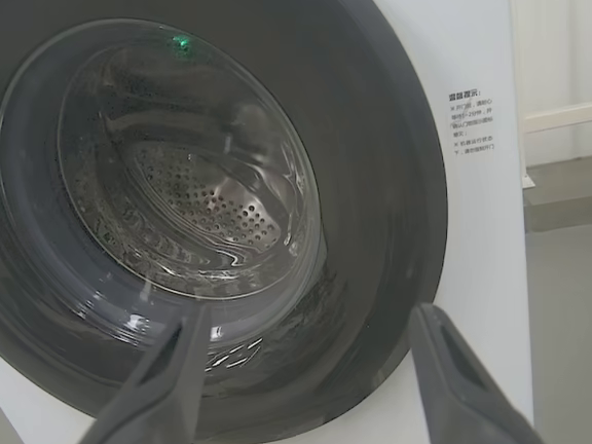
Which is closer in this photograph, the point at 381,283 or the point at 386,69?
the point at 386,69

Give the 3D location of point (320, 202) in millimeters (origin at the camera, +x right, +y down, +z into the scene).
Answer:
(17, -14, 387)

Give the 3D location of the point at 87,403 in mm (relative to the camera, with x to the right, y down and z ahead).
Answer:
(-205, 178, 488)

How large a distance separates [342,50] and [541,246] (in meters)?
0.92

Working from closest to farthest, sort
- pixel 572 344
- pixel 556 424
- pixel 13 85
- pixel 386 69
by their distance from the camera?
pixel 386 69 → pixel 13 85 → pixel 556 424 → pixel 572 344

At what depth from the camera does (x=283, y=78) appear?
343 mm

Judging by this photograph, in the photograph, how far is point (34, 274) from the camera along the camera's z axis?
472 millimetres

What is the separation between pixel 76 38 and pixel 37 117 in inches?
3.50

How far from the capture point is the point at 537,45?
111.7 centimetres

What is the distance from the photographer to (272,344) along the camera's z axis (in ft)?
1.45

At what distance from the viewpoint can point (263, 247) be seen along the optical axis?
47.1 centimetres

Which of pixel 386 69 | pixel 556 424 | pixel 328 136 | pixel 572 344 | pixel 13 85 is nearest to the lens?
pixel 386 69

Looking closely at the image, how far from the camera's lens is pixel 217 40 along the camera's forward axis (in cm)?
34.5

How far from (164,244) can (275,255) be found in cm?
11.7

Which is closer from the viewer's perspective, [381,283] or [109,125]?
[381,283]

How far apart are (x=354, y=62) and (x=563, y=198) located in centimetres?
99.2

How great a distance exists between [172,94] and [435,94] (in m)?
0.21

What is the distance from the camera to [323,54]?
0.32 metres

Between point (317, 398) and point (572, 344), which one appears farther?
point (572, 344)

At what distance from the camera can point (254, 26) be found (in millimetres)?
327

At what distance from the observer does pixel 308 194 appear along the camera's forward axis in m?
0.40

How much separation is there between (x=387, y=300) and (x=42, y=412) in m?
0.42

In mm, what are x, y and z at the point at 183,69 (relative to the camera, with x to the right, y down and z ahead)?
(-90, -121, 405)
